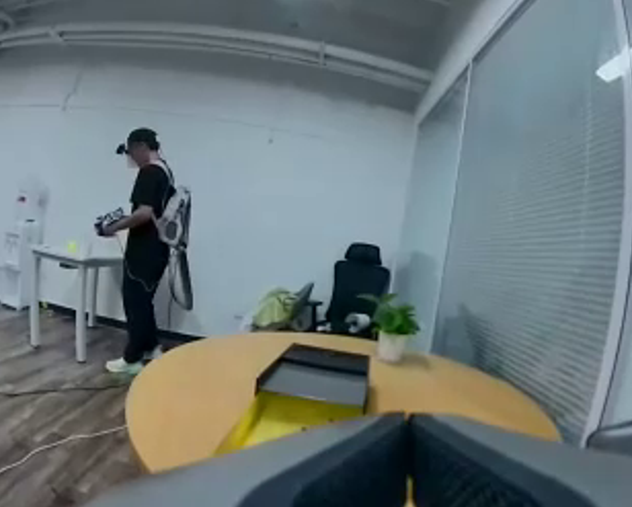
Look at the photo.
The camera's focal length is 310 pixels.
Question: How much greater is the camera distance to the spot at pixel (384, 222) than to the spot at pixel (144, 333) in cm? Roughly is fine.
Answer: 74 cm

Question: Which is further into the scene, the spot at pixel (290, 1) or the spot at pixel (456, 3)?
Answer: the spot at pixel (290, 1)

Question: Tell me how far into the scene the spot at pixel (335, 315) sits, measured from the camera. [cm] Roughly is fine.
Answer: 267 cm

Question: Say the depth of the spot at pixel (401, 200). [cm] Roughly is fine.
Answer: 289 cm

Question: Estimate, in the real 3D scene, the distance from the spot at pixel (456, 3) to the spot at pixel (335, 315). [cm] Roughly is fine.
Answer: 289 cm

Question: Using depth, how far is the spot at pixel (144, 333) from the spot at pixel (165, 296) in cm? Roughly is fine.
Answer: 86 cm

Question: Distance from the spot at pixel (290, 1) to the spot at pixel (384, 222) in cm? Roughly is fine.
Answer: 232 cm

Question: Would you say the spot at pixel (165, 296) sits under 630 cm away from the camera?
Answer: yes

